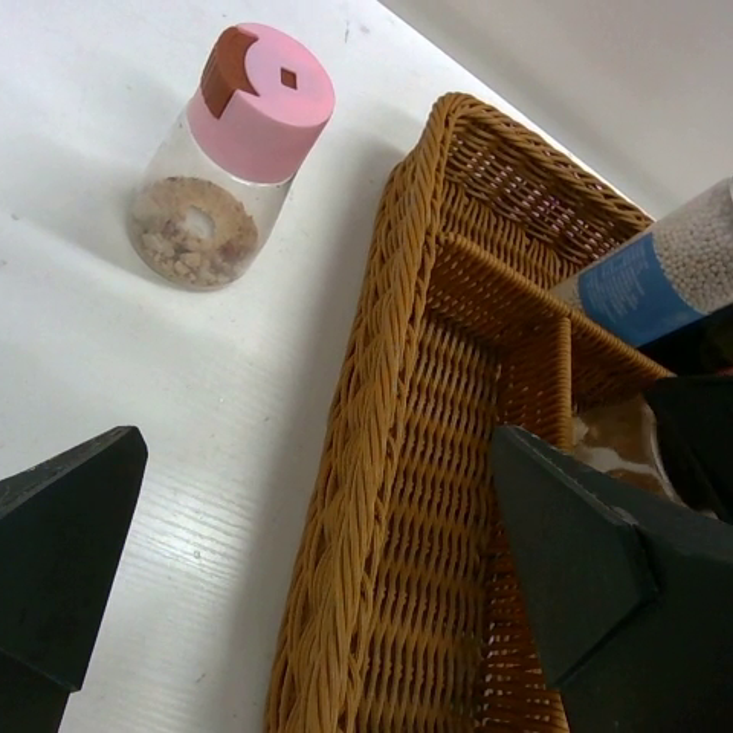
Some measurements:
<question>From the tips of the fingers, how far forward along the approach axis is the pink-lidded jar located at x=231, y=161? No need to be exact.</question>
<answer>It's 0.12m.</answer>
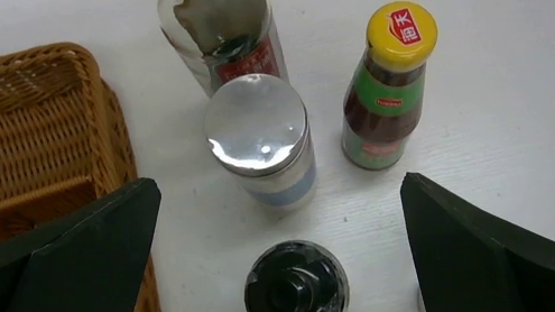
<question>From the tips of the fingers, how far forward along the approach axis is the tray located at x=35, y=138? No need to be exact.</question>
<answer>It's 0.17m.</answer>
